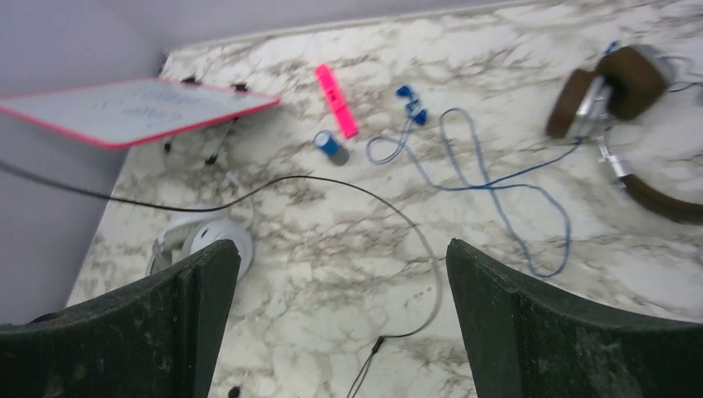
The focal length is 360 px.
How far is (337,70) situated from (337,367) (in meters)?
0.48

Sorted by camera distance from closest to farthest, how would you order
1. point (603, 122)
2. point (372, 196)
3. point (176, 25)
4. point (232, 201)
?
point (603, 122), point (372, 196), point (232, 201), point (176, 25)

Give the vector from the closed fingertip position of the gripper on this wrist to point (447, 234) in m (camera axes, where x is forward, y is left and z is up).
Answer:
(0.319, -0.127, -0.024)

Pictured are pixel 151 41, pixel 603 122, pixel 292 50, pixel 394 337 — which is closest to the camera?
pixel 603 122

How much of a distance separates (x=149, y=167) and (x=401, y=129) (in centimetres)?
55.9

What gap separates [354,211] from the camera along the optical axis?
1.750ft

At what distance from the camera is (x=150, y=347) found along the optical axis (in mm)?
86

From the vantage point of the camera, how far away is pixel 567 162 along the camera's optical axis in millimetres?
436

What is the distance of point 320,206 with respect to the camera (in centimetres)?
56.0

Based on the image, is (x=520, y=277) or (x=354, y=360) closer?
(x=520, y=277)

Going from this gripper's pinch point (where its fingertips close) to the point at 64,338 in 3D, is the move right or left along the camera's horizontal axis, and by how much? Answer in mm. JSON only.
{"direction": "left", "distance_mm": 44}

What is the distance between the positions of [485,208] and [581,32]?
0.900ft

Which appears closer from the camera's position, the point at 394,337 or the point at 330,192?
the point at 394,337

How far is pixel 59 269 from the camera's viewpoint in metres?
0.77

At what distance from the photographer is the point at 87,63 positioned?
0.78 metres

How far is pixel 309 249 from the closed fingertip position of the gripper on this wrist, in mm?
404

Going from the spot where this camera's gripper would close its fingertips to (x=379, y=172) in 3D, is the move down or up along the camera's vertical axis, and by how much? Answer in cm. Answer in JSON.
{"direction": "up", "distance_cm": 6.2}

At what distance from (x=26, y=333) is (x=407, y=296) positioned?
0.44 m

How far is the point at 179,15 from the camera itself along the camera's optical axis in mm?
772

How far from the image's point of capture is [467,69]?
0.53 metres

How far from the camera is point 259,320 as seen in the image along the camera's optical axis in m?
0.54

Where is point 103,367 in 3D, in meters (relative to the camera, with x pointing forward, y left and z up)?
(0.070, 0.049, -0.033)

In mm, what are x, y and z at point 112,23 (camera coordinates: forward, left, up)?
(817, 554, 408)

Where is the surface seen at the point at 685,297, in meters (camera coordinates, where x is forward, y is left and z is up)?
(0.353, -0.329, -0.095)

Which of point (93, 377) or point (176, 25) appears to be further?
point (176, 25)

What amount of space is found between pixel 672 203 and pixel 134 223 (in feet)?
2.81

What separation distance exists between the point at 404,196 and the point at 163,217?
48.4cm
